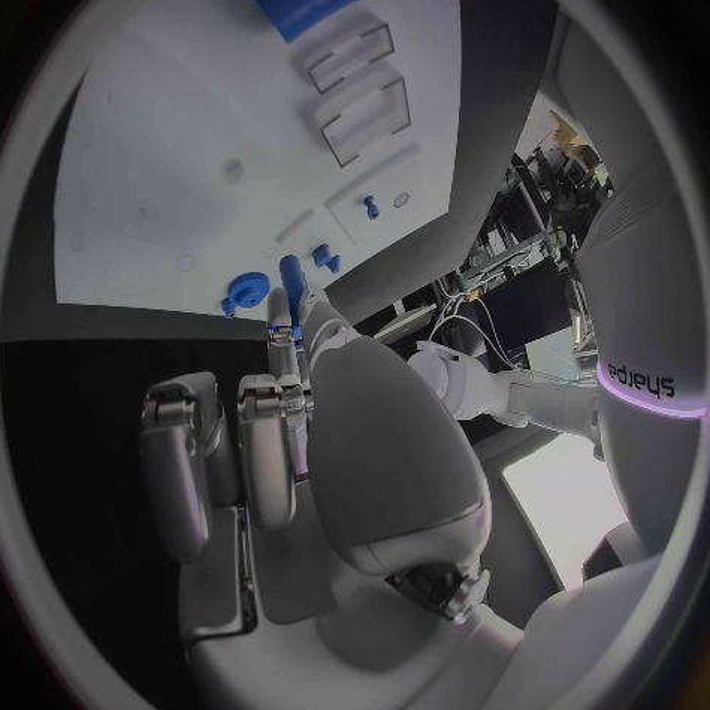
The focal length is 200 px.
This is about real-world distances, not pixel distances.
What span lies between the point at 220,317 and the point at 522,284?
1.499 meters

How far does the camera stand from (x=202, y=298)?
21.7 centimetres

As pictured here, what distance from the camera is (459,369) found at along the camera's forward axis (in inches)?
13.72

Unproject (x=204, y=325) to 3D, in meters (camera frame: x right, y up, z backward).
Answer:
(-0.256, 0.041, -0.281)

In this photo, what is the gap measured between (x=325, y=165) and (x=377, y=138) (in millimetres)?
51

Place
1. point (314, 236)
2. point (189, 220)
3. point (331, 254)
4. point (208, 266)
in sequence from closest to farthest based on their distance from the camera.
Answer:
1. point (189, 220)
2. point (208, 266)
3. point (314, 236)
4. point (331, 254)

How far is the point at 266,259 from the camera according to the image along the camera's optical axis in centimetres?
22.6

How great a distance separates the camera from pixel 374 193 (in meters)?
0.202

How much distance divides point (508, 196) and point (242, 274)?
1582 millimetres

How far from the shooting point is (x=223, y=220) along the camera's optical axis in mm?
142

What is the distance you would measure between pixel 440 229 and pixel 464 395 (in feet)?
0.875

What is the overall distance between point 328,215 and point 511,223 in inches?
60.31

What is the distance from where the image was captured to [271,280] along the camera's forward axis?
0.886 ft

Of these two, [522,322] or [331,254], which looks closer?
[331,254]

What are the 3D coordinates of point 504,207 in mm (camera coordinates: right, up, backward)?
(1060, 833, -1044)

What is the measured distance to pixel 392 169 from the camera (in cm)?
17.8

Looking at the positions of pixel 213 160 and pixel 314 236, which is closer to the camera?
pixel 213 160

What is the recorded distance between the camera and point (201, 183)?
0.100 m

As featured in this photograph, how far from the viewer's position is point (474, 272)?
0.973m

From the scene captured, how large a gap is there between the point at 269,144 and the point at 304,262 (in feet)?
0.518

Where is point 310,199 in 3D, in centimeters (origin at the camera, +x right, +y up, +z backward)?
(-4.5, 12.8, -17.9)

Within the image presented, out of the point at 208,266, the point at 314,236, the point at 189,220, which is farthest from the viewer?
the point at 314,236

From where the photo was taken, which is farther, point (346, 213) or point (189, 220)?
point (346, 213)
